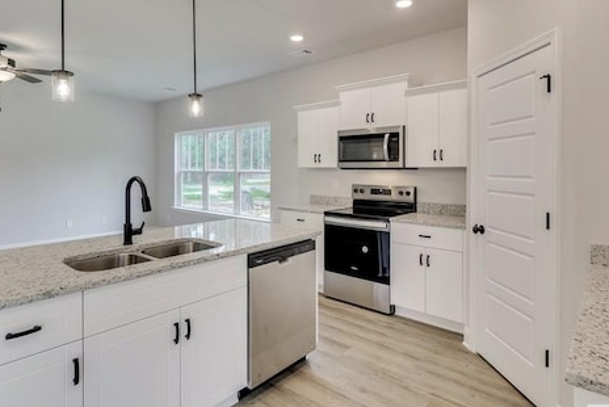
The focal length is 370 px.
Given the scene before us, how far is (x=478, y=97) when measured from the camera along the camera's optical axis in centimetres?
267

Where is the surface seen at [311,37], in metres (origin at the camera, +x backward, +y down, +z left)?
(-3.74, -1.75, -0.07)

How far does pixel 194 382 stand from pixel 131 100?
6494 mm

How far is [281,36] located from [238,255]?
101 inches

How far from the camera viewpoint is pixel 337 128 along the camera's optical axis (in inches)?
163

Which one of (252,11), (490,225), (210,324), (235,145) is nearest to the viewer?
(210,324)

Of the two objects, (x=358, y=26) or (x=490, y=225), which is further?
(x=358, y=26)

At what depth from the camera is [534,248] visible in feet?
7.11

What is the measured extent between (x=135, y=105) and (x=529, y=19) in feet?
22.7

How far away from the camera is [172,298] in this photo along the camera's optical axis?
6.02 ft

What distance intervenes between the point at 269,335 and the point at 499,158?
6.29ft

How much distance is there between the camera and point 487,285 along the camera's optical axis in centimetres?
266

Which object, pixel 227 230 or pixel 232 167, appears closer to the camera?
pixel 227 230

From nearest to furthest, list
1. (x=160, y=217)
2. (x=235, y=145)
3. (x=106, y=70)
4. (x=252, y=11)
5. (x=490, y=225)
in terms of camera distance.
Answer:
(x=490, y=225)
(x=252, y=11)
(x=106, y=70)
(x=235, y=145)
(x=160, y=217)

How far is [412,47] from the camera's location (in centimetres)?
382

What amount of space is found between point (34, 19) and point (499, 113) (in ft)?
13.2

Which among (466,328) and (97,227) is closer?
(466,328)

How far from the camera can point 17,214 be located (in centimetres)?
582

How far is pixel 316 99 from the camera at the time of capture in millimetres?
4726

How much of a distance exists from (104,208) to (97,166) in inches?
31.3

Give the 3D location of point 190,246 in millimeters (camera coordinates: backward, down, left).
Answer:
(-2400, 271, 742)

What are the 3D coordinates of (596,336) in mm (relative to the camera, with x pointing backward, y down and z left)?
(-1043, 365, -808)

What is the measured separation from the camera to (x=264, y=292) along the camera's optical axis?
2310 millimetres
